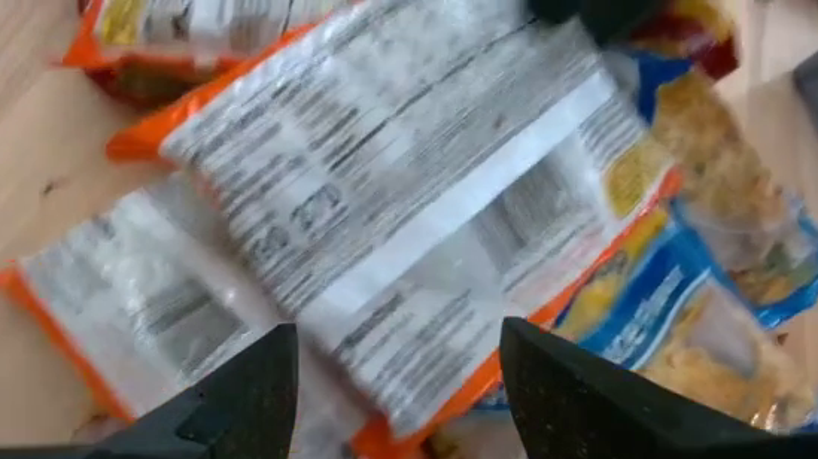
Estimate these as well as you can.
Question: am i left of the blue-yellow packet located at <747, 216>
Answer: yes

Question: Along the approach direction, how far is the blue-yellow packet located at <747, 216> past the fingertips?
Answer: 10.3 centimeters

